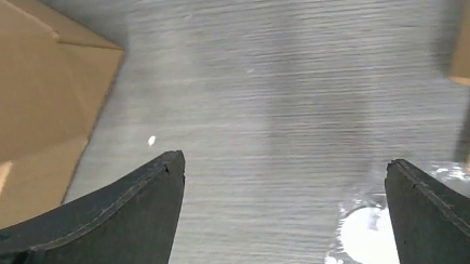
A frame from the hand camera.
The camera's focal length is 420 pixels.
Prompt: Report the distance the cardboard located at column 28, row 76 lies ahead of the fingertips along the gripper's heading. Answer in metres. No need to be exact. Leave out the unit.
Response: 0.06

